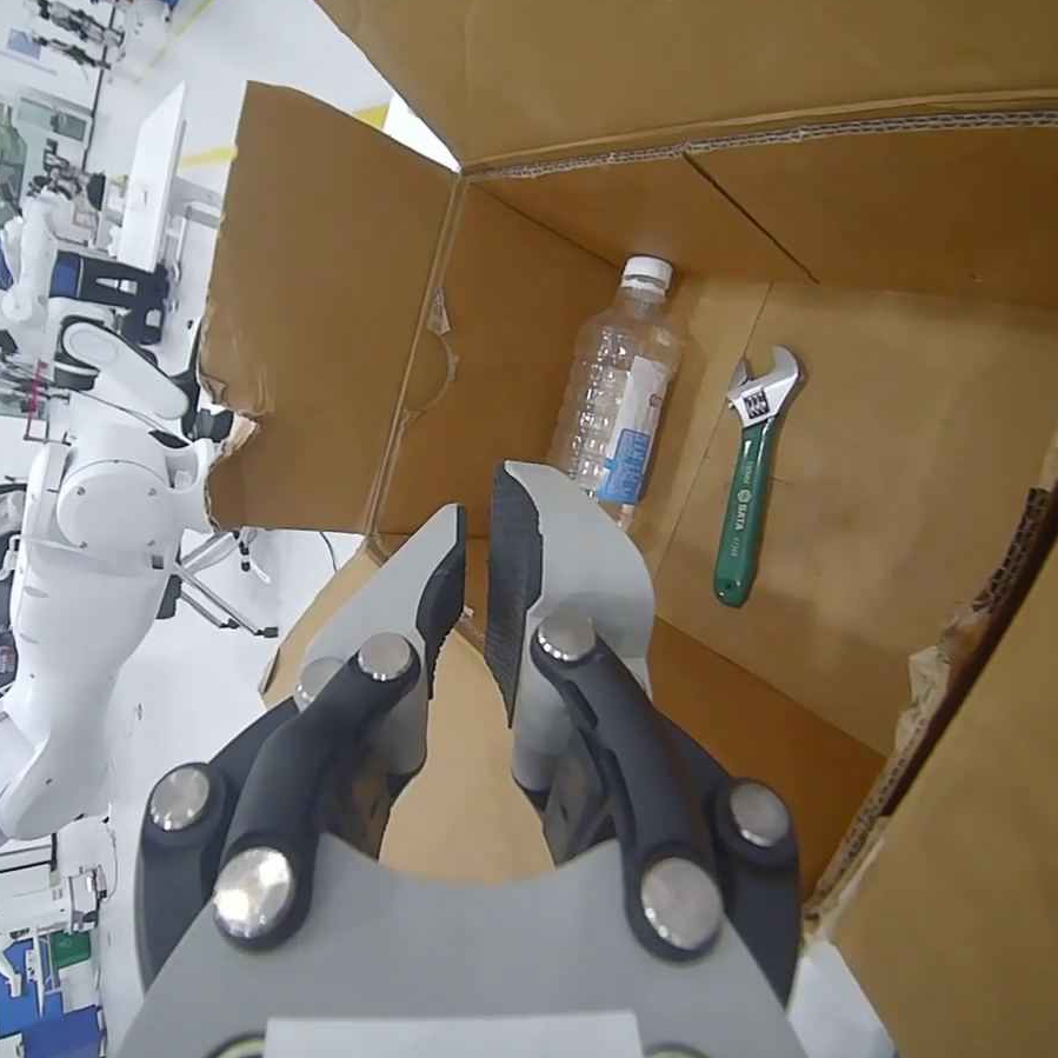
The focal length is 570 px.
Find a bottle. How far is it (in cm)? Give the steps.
Position in the image: (630, 348)
Edge pixels: (570, 374), (662, 400)
Span in pixels = √((662 − 570)² + (400 − 374)²) = 96 px
True span ≈ 6.6 cm
Distance from the camera = focal length × true span ÷ span in pixels = 570 × 6.6 ÷ 96 = 39.2 cm
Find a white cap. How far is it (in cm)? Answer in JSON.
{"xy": [646, 271], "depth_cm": 36.6}
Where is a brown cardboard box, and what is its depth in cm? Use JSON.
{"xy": [912, 150], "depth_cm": 16.8}
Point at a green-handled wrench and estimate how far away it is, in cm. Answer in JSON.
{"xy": [756, 400], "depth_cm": 33.4}
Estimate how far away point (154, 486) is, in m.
0.420
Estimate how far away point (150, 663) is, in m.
3.882
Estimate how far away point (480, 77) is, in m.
0.240
